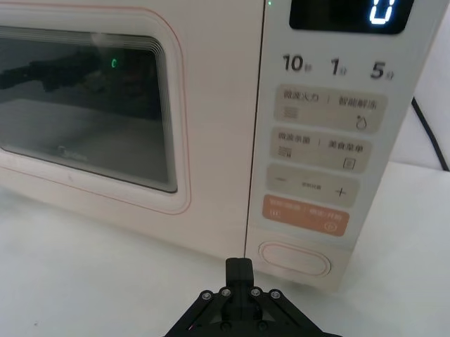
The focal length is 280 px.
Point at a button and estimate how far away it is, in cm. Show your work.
Location: (295, 260)
Edge pixels: (259, 248), (330, 268)
Size in pixels = sqrt((330 - 259)^2 + (268 - 248)^2) = 74 px
Real size: about 5.7 cm
Distance = focal length * real size / size in pixels = 280 * 5.7 / 74 = 21.6 cm
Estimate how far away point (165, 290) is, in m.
0.247
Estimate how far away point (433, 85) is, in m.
0.374
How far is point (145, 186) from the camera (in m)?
0.251
